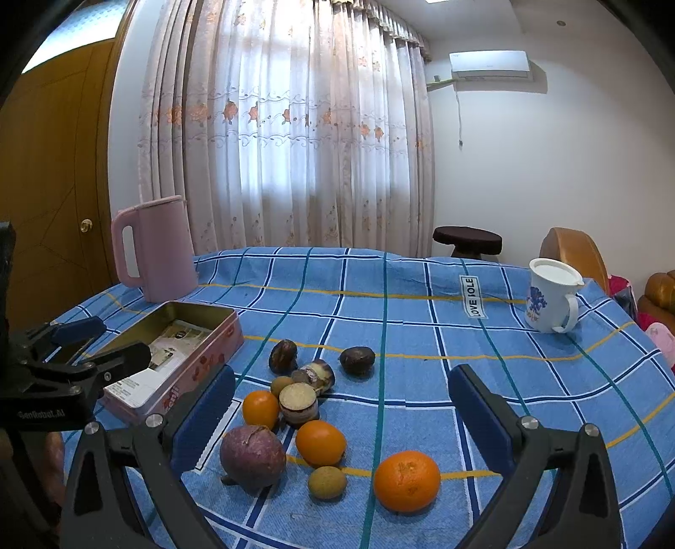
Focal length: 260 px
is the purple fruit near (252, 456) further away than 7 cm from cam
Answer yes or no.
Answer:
Yes
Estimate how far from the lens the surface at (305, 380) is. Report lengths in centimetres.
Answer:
23.5 cm
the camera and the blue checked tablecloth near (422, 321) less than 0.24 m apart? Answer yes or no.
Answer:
No
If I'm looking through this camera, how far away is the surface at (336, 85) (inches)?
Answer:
48.9 in
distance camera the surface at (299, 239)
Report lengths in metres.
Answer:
1.475 m
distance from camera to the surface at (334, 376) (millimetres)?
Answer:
251 mm
